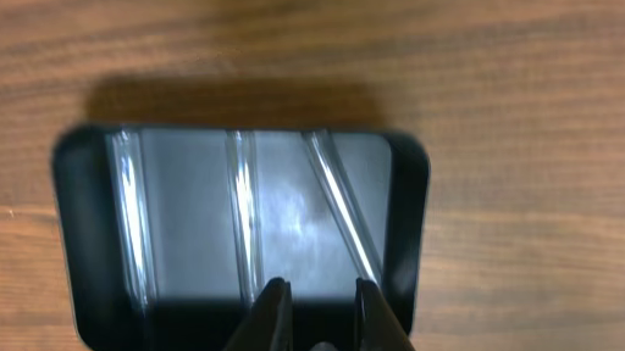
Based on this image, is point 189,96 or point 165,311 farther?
point 165,311

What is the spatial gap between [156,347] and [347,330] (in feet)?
0.38

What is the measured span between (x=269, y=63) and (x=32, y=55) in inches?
5.14

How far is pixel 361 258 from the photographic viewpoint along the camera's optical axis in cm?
25.1

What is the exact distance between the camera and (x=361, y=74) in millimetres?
228

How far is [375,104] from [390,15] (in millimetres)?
49

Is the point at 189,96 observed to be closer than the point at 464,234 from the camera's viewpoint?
Yes

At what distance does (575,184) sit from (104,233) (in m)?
0.29

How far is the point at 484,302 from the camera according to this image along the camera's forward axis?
26.7 cm

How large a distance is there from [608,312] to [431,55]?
0.728 ft

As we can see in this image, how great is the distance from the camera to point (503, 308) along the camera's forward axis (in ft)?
0.88

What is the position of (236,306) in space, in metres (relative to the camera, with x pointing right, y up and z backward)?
(-0.049, -0.084, -0.257)

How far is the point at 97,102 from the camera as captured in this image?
229mm

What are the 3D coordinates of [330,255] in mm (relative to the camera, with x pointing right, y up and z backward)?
(11, -50, -251)

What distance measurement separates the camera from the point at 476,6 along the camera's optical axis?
22.3 centimetres

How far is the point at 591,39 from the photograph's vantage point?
0.751ft

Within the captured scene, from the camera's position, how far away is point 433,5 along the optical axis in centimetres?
22.2

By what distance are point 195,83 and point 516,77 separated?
0.19 m

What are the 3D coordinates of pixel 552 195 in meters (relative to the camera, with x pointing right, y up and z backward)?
(0.154, -0.013, -0.251)

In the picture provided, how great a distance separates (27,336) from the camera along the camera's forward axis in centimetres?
26.0

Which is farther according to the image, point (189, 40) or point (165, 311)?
point (165, 311)
